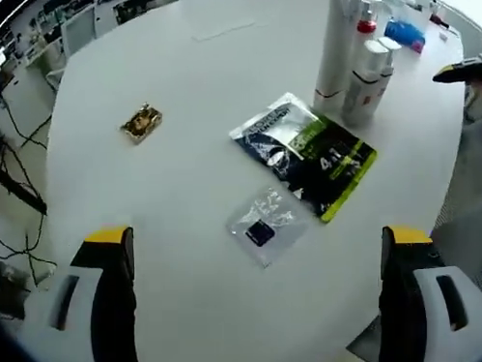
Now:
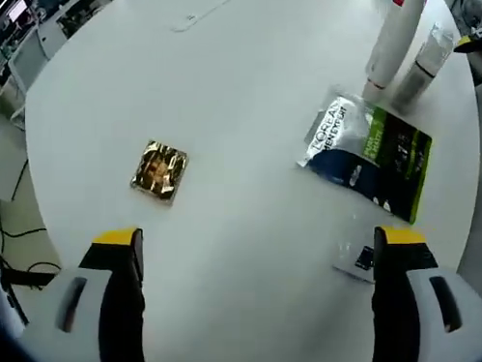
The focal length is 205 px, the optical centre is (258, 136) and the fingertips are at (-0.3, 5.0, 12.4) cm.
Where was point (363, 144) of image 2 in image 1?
[293, 137]
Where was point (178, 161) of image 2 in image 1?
[156, 118]
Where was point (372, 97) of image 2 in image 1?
[320, 106]
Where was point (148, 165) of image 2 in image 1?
[137, 118]
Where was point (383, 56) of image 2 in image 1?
[320, 64]
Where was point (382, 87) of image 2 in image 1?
[326, 96]
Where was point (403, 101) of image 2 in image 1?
[346, 110]
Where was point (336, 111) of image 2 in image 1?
[281, 110]
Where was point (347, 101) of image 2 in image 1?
[293, 104]
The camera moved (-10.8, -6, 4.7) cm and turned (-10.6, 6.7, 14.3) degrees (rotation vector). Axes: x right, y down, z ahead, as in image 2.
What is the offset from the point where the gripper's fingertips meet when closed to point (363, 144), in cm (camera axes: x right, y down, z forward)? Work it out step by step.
Match in image 1: (293, 137)
Lens distortion: too large to triangulate
Depth by eye ~ 20.4 cm
Right of the camera ~ 11.5 cm
Down from the camera ~ 0.9 cm
Offset = (right, down, depth) - fingertips = (11.5, 0.9, 20.4) - (-0.3, 5.0, 12.4) = (11.8, -4.1, 8.0) cm
Would closing now pinch that exact spot? no
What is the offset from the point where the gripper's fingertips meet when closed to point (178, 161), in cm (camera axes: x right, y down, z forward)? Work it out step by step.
Match in image 1: (156, 118)
Lens distortion: too large to triangulate
Depth by eye ~ 21.2 cm
Right of the camera ~ -8.9 cm
Down from the camera ~ 2.7 cm
Offset = (right, down, depth) - fingertips = (-8.9, 2.7, 21.2) - (-0.3, 5.0, 12.4) = (-8.6, -2.3, 8.8) cm
Would closing now pinch that exact spot? no
